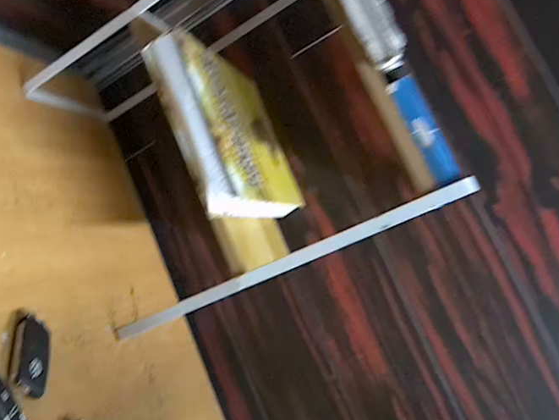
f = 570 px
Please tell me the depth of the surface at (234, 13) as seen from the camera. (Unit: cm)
The depth is 81.4cm.
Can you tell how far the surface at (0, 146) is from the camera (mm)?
Approximately 527mm.
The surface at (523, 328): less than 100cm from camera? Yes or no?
Yes.
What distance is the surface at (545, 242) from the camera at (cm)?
I'd say 73.7cm.
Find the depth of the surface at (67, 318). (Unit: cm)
About 52.5cm.
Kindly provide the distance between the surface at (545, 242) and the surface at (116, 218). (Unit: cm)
It's about 47.6cm.
